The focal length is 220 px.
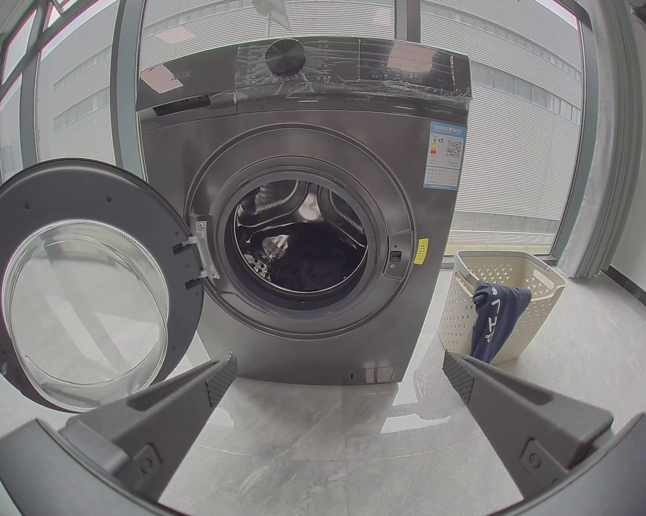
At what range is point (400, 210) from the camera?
368 millimetres

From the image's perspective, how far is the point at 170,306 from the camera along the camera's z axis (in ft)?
1.222

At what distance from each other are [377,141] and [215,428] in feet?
2.606

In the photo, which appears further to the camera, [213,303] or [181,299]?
[213,303]

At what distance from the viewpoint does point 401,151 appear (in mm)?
313

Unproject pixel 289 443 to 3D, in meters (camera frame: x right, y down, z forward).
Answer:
(-0.094, 0.493, 0.481)

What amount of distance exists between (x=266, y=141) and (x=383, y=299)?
1.250ft

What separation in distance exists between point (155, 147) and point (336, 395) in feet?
2.535

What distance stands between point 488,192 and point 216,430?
66.17 inches

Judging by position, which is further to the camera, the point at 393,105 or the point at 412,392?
the point at 412,392

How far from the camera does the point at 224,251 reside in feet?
1.399

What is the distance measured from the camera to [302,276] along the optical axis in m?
0.561

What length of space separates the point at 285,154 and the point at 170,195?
0.244 metres

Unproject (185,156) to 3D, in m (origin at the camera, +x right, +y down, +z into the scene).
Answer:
(-0.246, -0.178, 0.334)

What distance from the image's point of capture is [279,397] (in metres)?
0.607

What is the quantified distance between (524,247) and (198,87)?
195.9cm

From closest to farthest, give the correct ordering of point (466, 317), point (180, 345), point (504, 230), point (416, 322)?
point (180, 345), point (416, 322), point (466, 317), point (504, 230)

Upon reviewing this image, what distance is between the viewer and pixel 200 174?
1.156 feet

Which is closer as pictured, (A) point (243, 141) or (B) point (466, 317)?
(A) point (243, 141)

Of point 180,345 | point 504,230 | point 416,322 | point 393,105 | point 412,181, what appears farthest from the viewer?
point 504,230

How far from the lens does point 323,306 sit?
0.485 meters

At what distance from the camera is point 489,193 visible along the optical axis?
3.578 ft

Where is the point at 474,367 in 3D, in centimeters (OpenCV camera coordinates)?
(6.1, 4.6, 7.3)
